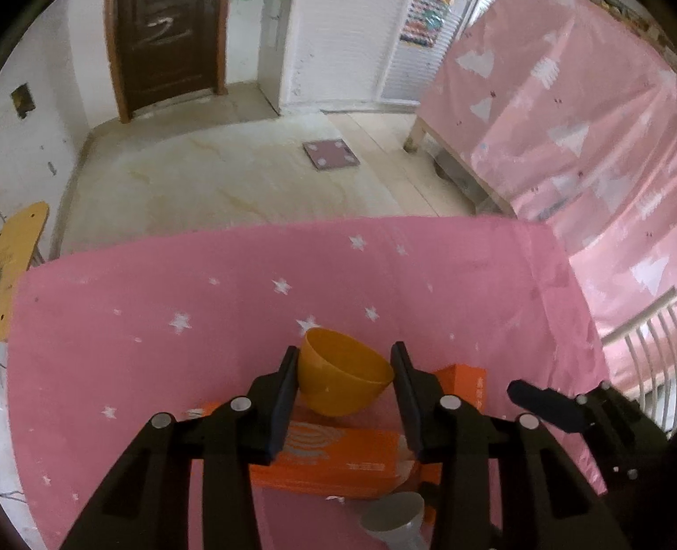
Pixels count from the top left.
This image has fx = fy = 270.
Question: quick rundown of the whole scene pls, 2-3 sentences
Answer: A room with pale walls and a light floor, seen over a surface covered in pink fabric with white stars. Black gripper fingers come in from the bottom, with orange box-like items and a small greyish-white cup nearby. Behind are a dark brown door, a flat square item on the floor, and another pink cloth with white shapes on the right.

Question: Please report the distance between the lens and the yellow-orange bowl seen at (343, 378). (in millimeters)
Answer: 92

Question: Report the depth value at the point at (255, 129). (in millimeters)
Answer: 1464

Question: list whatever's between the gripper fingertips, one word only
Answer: bowl

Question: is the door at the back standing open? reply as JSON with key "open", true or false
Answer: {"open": false}

